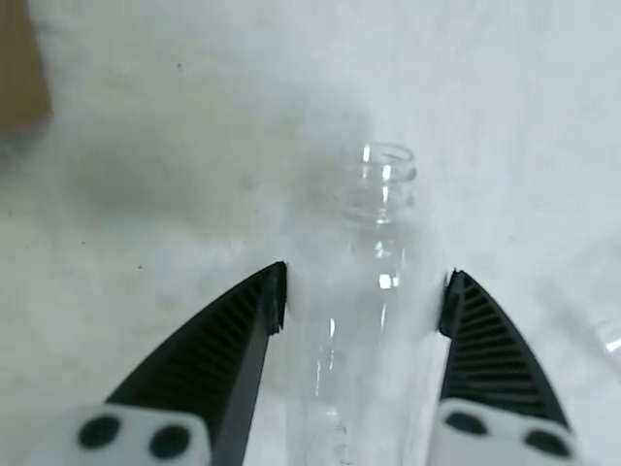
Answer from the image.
Question: From where the camera sits, does the spot at pixel (241,22) lie nearer than the spot at pixel (353,237)?
A: Yes B: No
Answer: A

Question: I want to know how far the uncapped bottle at (373,244) is from the camera.
A: 14cm B: 7cm
Answer: A

Question: Let me know the depth of the spot at pixel (367,283).
A: 14cm B: 23cm
Answer: A

Question: distance camera the spot at pixel (294,277)
A: 9cm B: 14cm
Answer: B

Question: the camera and the spot at pixel (343,219) less than 20cm apart?
A: No B: Yes
Answer: B

Question: Tell me the distance from the viewpoint to the spot at pixel (357,175).
A: 28cm B: 13cm
Answer: B

